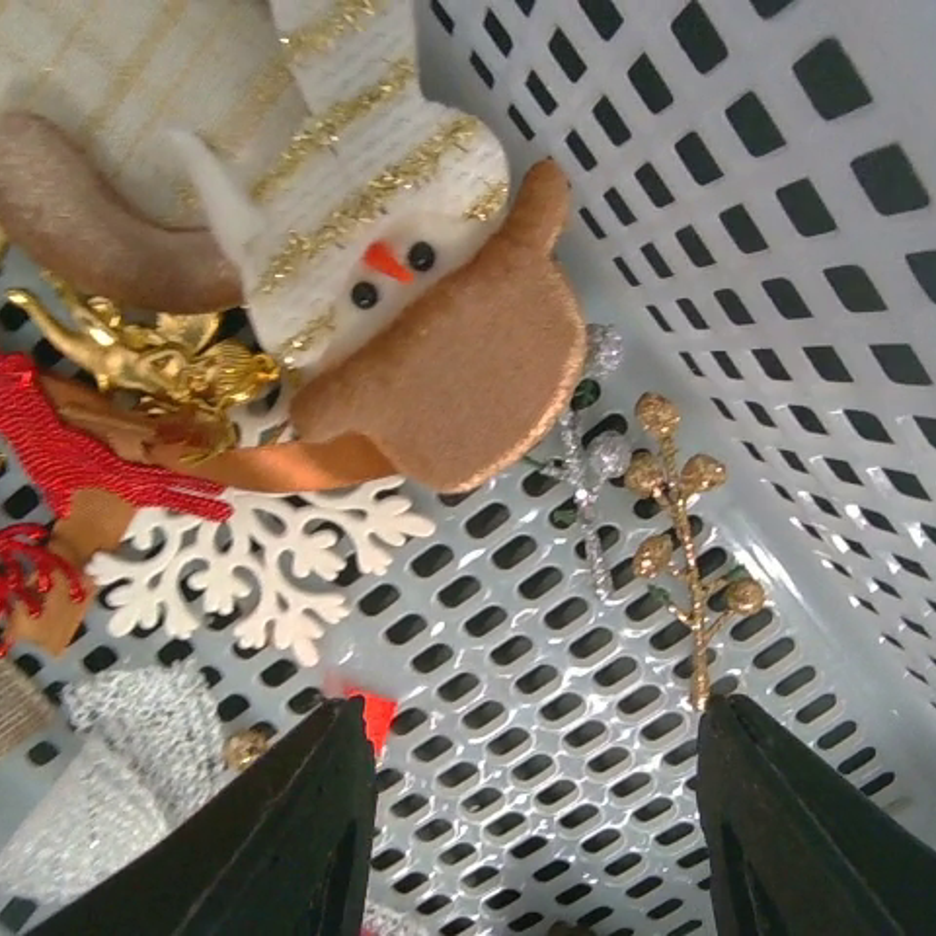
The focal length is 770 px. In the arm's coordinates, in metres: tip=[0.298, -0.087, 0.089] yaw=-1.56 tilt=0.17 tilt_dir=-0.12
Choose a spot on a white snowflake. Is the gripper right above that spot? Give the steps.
White snowflake: at (270, 566)
Going straight down, the gripper lands at: (526, 527)
Offset right in the image ≈ -0.056 m
Offset up in the image ≈ -0.007 m
Image right, in the arm's axes = (cos(yaw), sin(yaw)) = (cos(-1.56), sin(-1.56)) = (0.011, -1.000)
Image up, in the arm's axes = (-sin(yaw), cos(yaw)) = (1.000, 0.011)
Move = offset right × image right + offset up × image up = -0.056 × (0.011, -1.000) + (-0.007) × (1.000, 0.011) = (-0.008, 0.056) m
Goal = tip + move = (0.298, -0.087) + (-0.008, 0.056) = (0.290, -0.031) m
Length of the move = √((-0.008)² + 0.056²) = 0.057 m
Lined up (within 0.02 m)? 0.057 ≥ 0.02, so no
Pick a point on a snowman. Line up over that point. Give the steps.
Snowman: at (387, 234)
Going straight down, the gripper lands at: (526, 527)
Offset right in the image ≈ -0.024 m
Offset up in the image ≈ 0.061 m
Image right, in the arm's axes = (cos(yaw), sin(yaw)) = (cos(-1.56), sin(-1.56)) = (0.011, -1.000)
Image up, in the arm's axes = (-sin(yaw), cos(yaw)) = (1.000, 0.011)
Move = offset right × image right + offset up × image up = -0.024 × (0.011, -1.000) + 0.061 × (1.000, 0.011) = (0.061, 0.025) m
Goal = tip + move = (0.298, -0.087) + (0.061, 0.025) = (0.359, -0.062) m
Length of the move = √(0.061² + 0.025²) = 0.066 m
Already lined up (within 0.02 m)? 0.066 ≥ 0.02, so no
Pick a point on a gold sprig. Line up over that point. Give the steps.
Gold sprig: at (679, 506)
Going straight down, the gripper lands at: (526, 527)
Offset right in the image ≈ 0.030 m
Offset up in the image ≈ 0.009 m
Image right, in the arm's axes = (cos(yaw), sin(yaw)) = (cos(-1.56), sin(-1.56)) = (0.011, -1.000)
Image up, in the arm's axes = (-sin(yaw), cos(yaw)) = (1.000, 0.011)
Move = offset right × image right + offset up × image up = 0.030 × (0.011, -1.000) + 0.009 × (1.000, 0.011) = (0.009, -0.030) m
Goal = tip + move = (0.298, -0.087) + (0.009, -0.030) = (0.307, -0.117) m
Length of the move = √(0.009² + (-0.030)²) = 0.031 m
Already lined up (within 0.02 m)? 0.031 ≥ 0.02, so no
